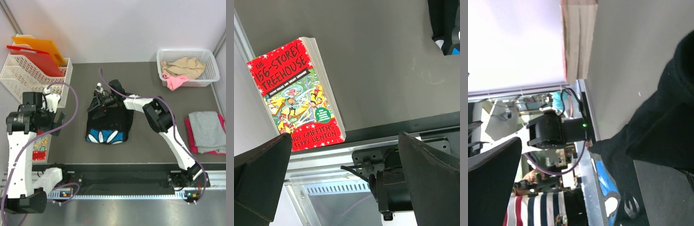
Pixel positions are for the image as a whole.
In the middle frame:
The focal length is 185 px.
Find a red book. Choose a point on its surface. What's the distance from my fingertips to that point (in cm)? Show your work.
Where the fingertips would meet: pixel (344, 136), depth ≈ 14.9 cm
Red book: pixel (295, 94), depth ≈ 34.0 cm
Forward = object depth − fingertip depth = 34.0 − 14.9 = 19.1 cm
Right of the fingertips ≈ -8.8 cm
Down from the fingertips ≈ -5.4 cm
Straight-line distance = √(forward² + right² + down²) = √(19.1² + (-8.8)² + (-5.4)²) = 21.7 cm
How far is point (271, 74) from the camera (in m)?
0.337
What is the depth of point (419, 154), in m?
0.105
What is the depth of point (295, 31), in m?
0.346
